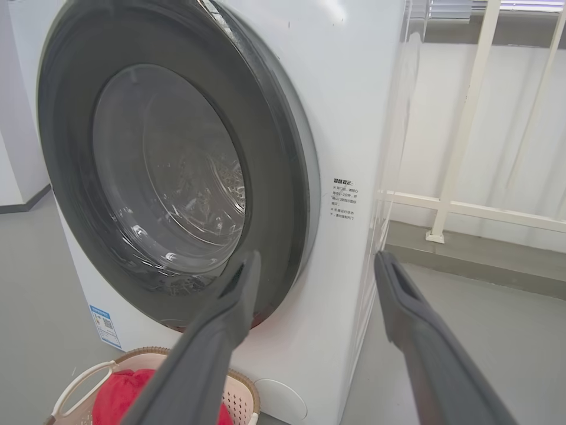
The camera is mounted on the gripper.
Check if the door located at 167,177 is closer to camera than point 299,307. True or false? False.
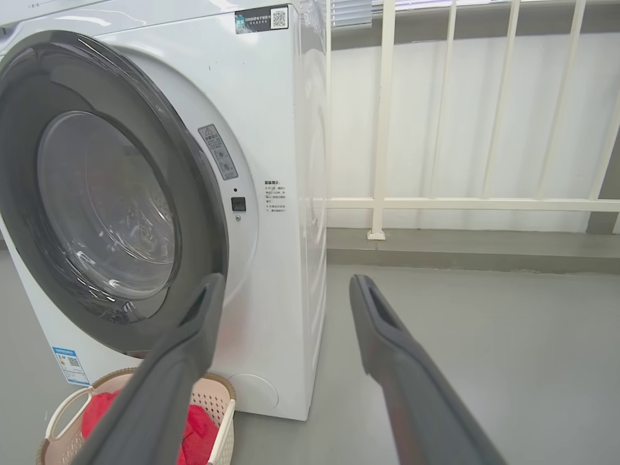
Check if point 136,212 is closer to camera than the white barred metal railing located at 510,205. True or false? True.
